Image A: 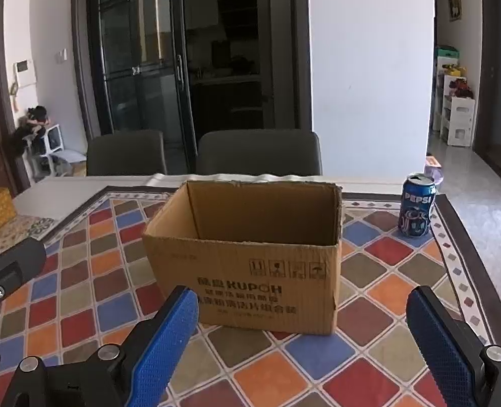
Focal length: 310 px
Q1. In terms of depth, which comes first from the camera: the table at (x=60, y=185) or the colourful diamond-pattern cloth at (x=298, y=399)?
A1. colourful diamond-pattern cloth

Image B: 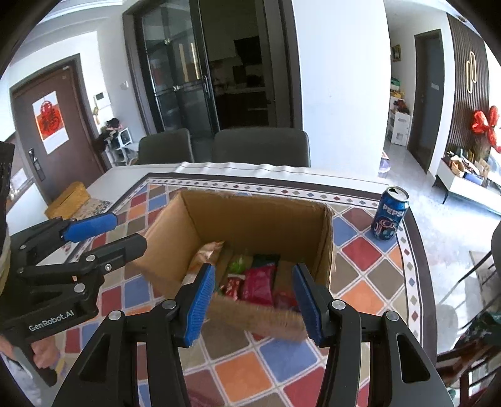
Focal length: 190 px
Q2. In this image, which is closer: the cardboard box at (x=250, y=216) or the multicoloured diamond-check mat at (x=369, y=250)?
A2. cardboard box

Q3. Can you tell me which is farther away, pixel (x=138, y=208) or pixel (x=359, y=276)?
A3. pixel (x=138, y=208)

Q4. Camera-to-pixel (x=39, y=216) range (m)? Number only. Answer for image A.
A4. 0.806

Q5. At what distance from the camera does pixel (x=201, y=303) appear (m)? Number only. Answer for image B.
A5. 0.084

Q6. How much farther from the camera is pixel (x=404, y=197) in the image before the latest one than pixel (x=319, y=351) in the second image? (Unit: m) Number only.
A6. 0.288

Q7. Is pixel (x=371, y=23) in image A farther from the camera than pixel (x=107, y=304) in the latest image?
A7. Yes

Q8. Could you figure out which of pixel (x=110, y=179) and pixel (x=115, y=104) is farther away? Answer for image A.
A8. pixel (x=115, y=104)

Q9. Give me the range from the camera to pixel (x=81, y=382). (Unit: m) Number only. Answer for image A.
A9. 0.065

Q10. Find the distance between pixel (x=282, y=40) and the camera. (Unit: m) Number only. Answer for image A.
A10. 1.502

